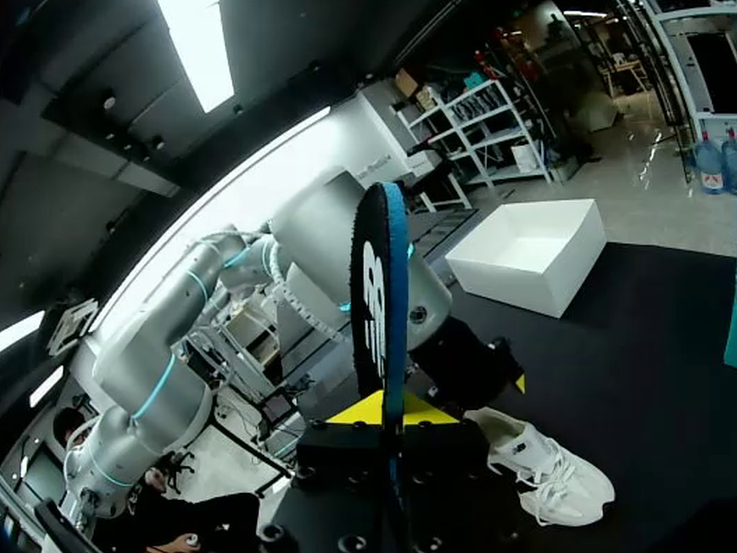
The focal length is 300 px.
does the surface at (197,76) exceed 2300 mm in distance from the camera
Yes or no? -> no
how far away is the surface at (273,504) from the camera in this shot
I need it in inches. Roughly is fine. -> That's 62 in.
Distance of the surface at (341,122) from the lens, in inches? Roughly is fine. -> Somewhere near 180 in.
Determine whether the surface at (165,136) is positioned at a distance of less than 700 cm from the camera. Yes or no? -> yes
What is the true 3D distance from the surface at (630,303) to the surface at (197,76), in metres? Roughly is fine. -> Straight line: 2.35 m.
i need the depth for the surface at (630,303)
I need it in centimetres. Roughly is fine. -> 44 cm or so.
